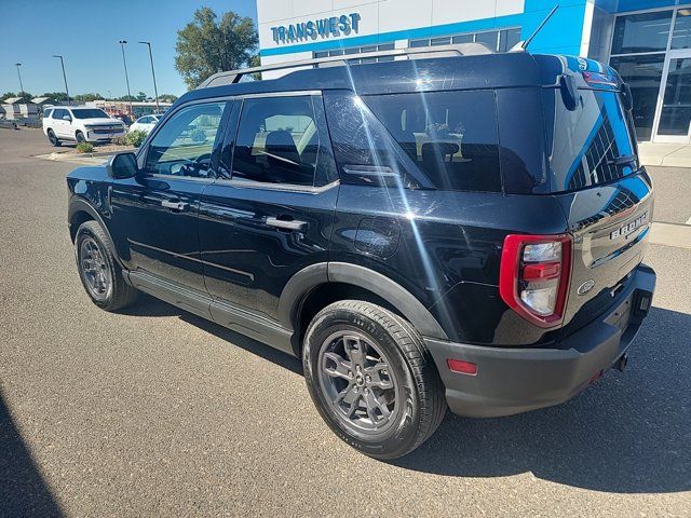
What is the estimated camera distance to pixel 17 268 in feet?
18.7

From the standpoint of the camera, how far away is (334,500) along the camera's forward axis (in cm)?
223

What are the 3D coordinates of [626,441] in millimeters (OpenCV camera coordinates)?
(1504, 978, 2553)

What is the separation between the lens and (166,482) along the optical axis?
234 centimetres

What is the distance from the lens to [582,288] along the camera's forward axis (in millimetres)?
2053

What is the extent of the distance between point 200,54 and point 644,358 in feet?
181

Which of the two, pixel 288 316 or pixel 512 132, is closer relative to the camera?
pixel 512 132

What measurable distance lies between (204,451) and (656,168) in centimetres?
1288

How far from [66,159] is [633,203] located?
21432 mm

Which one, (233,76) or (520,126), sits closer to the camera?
(520,126)

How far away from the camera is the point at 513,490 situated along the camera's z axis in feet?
7.47

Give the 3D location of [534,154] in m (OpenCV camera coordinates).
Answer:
(0.76, -0.42, 1.92)

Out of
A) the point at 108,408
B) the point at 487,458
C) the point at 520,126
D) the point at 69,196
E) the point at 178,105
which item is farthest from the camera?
the point at 69,196

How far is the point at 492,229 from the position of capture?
1914mm

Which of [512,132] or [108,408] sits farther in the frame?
[108,408]

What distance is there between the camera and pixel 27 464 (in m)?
2.46

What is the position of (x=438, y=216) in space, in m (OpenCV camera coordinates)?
(0.40, -0.18, 2.05)

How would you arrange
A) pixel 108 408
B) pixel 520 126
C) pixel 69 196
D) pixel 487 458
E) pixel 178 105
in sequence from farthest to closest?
1. pixel 69 196
2. pixel 178 105
3. pixel 108 408
4. pixel 487 458
5. pixel 520 126

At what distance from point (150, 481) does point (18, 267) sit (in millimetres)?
4627

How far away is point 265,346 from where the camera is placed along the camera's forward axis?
3746mm

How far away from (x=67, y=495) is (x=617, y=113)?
11.1ft

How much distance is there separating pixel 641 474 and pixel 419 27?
18.3m

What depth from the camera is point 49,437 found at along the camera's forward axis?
105 inches
